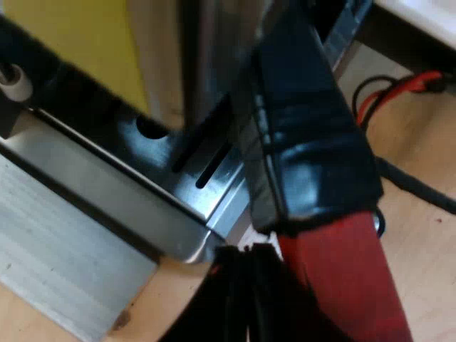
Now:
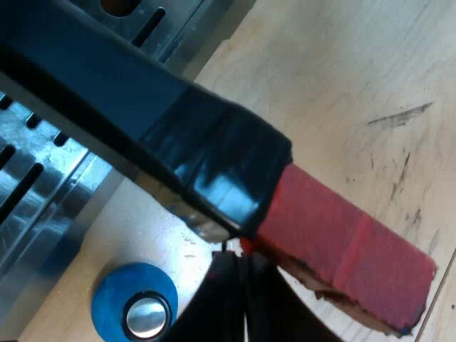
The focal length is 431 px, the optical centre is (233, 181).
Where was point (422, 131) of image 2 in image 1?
out of view
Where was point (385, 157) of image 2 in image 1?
out of view
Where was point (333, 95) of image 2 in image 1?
out of view
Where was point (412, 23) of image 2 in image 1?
out of view
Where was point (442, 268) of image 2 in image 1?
out of view
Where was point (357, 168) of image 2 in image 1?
out of view
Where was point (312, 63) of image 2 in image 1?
out of view
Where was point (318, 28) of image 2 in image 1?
out of view
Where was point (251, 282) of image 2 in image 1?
on the gripper
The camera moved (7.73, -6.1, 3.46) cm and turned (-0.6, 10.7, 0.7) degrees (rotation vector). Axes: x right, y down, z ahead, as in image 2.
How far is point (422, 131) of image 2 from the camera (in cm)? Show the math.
In image 1: out of view, so can't triangulate
Depth by eye: about 37.6 cm
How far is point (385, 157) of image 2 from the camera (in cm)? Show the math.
In image 1: out of view, so can't triangulate
Depth by eye: about 35.7 cm
